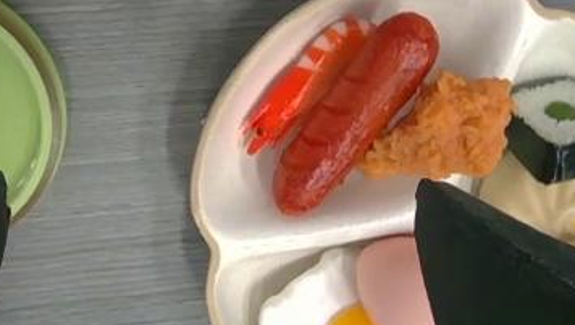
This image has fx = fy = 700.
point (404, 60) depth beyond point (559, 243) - 15 cm.
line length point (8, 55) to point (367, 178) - 16 cm.
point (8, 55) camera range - 26 cm.
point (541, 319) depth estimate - 10 cm.
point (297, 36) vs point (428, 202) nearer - Point (428, 202).
